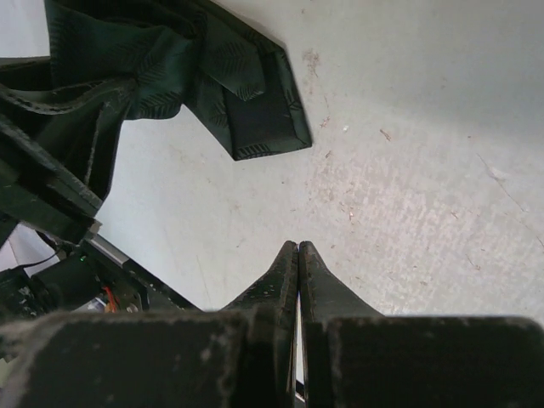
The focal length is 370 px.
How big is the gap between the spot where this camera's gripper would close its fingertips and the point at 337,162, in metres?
0.079

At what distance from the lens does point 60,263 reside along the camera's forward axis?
461 mm

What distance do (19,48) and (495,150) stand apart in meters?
0.444

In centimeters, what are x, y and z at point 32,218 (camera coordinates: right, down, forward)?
(-9.7, 0.6, 15.5)

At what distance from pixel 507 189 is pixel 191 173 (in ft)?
0.725

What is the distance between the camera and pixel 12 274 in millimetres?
417

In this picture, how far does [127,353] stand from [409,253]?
0.195 meters

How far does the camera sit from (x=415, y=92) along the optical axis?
168 mm

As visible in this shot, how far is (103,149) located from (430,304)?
8.21 inches

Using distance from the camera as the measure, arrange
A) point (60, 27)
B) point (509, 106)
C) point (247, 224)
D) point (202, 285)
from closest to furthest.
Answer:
point (509, 106), point (60, 27), point (247, 224), point (202, 285)

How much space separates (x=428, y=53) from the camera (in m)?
0.158

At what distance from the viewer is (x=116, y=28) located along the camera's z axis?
18.6cm

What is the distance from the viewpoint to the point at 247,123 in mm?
231

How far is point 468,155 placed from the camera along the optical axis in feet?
0.537

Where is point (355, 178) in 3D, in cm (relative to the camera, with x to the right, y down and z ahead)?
(4.8, -1.5, 20.6)

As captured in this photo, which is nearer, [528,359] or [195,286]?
[528,359]

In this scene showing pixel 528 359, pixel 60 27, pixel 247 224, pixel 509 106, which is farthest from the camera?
pixel 247 224

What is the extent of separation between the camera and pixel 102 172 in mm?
211

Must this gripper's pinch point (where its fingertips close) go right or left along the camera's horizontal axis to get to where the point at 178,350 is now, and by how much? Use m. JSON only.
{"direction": "left", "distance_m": 0.019}

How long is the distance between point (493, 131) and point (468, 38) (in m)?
0.041

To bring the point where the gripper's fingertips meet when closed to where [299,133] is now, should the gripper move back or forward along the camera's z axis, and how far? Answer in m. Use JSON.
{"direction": "forward", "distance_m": 0.062}

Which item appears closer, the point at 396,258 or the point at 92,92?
the point at 92,92

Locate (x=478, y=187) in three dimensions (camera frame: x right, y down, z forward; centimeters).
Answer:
(9.8, -0.8, 16.6)

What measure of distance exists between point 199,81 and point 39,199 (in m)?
0.125

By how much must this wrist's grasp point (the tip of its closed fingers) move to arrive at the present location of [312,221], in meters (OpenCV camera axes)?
(0.016, -0.007, 0.091)

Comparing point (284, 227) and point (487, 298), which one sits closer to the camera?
point (487, 298)

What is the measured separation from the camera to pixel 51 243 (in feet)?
1.797
